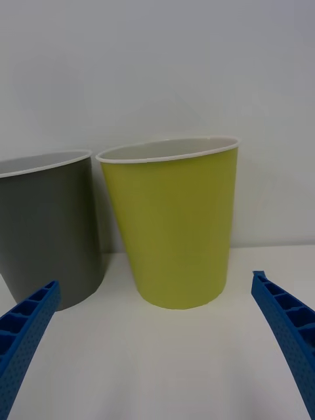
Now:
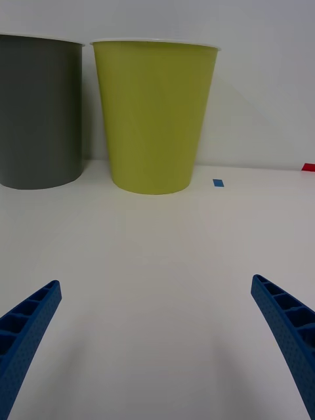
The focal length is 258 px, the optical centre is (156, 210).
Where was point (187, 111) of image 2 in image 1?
[211, 219]
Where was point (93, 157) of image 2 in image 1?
[116, 251]
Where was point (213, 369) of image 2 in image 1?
out of view
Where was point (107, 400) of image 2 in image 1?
out of view
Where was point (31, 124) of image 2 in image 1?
[42, 250]
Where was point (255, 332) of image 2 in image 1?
out of view
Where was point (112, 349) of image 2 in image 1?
out of view
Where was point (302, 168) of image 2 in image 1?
out of view
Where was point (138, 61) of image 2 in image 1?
[147, 181]
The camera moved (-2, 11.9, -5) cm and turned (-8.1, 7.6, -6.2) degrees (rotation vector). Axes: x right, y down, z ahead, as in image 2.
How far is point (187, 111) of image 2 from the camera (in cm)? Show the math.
In image 1: (211, 219)
Lens distortion: small
Corrected for the turn = (211, 219) rotated by (8.1, -7.6, 6.2) degrees = (177, 187)
Shift in y = 187 - 111 = 76 px
Pixels from centre = 187 - 210 = -23 px
Depth = (focal length * move down - pixels from centre * move ahead) / shift = (258 * 11.9 - (-23) * (-5)) / 76 = (3070.2 - 115) / 76 = 2955.2 / 76 = 38.9 cm
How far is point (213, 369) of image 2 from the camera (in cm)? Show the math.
In image 1: out of view, so can't triangulate
Depth: about 19.5 cm
